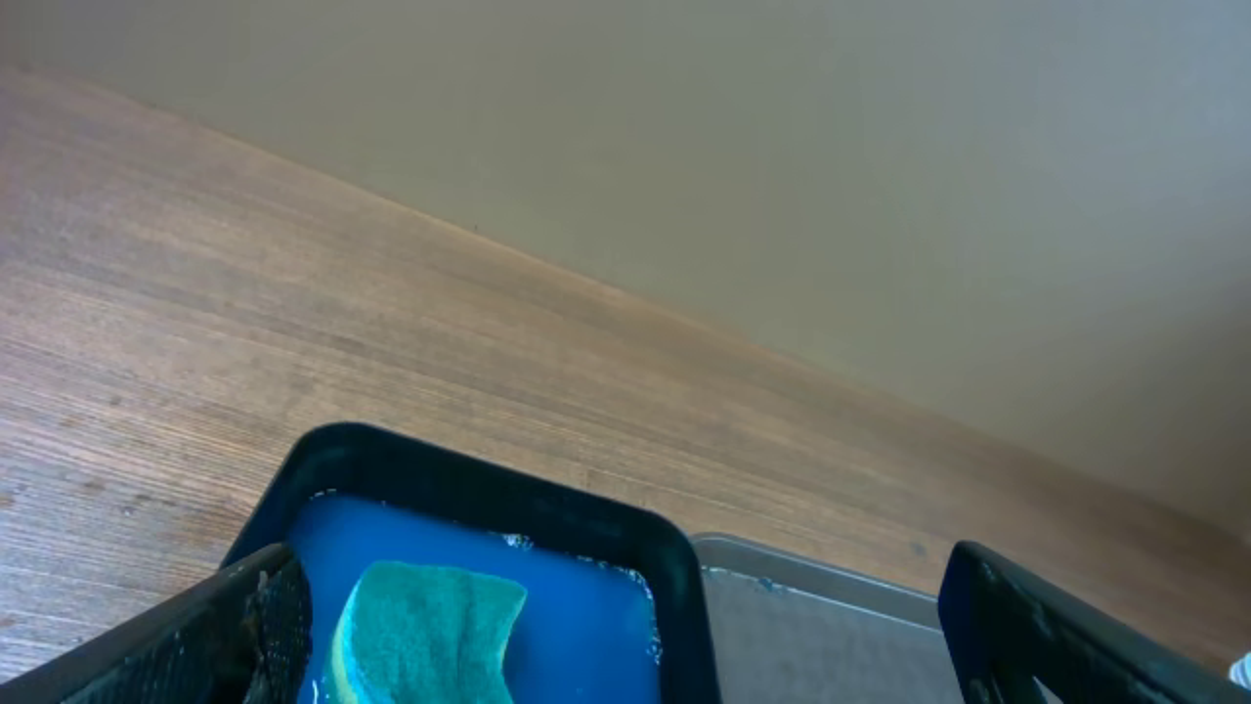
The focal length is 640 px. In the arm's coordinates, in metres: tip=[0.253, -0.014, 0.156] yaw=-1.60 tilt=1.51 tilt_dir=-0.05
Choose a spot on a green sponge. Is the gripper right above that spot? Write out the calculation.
Green sponge: at (423, 628)
Spot straight below the gripper: below the image
Offset right in the image ≈ -0.015 m
Offset up in the image ≈ 0.081 m
Image right, in the arm's axes = (cos(yaw), sin(yaw)) = (cos(-1.60), sin(-1.60)) = (-0.029, -1.000)
Image up, in the arm's axes = (-sin(yaw), cos(yaw)) = (1.000, -0.029)
Move = offset right × image right + offset up × image up = -0.015 × (-0.029, -1.000) + 0.081 × (1.000, -0.029) = (0.081, 0.013) m
Target = tip + move = (0.253, -0.014) + (0.081, 0.013) = (0.334, -0.001) m
Length of the move = √(0.081² + 0.013²) = 0.082 m
Lined up (within 0.02 m)? 0.082 ≥ 0.02, so no
